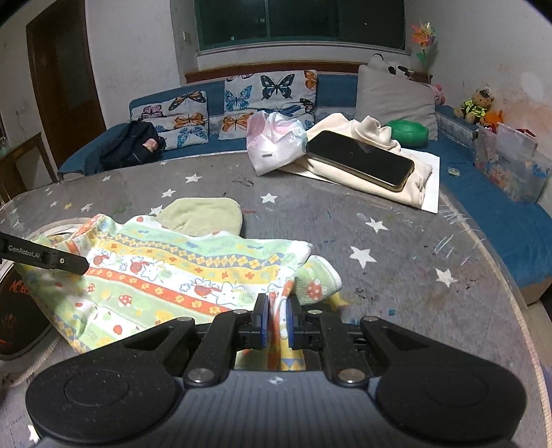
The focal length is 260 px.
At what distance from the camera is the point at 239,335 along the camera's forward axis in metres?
0.088

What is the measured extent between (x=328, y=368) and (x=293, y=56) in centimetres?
249.2

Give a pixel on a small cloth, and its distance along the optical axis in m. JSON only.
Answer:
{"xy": [204, 215], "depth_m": 0.287}

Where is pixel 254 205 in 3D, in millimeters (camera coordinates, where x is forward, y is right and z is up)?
(324, -27, 42)

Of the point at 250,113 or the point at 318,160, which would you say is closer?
the point at 318,160

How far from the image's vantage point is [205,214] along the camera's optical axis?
28.8 centimetres

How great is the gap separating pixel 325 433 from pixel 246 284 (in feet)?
0.477

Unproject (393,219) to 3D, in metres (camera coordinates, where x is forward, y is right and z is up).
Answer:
(0.285, 0.141, 0.022)

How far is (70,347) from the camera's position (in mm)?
164

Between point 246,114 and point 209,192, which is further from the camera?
point 246,114

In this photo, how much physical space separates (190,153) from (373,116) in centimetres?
116.8

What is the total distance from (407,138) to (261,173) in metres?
1.268

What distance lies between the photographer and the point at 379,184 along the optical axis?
1.057ft

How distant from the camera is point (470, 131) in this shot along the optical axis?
3.583ft

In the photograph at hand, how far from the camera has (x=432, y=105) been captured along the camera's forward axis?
1.392 metres

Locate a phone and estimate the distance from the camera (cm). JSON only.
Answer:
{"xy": [358, 160], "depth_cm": 34.9}

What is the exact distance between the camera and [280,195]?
0.338m

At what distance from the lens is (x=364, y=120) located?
0.365 m

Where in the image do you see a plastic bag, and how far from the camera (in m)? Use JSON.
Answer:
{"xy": [272, 141], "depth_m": 0.353}
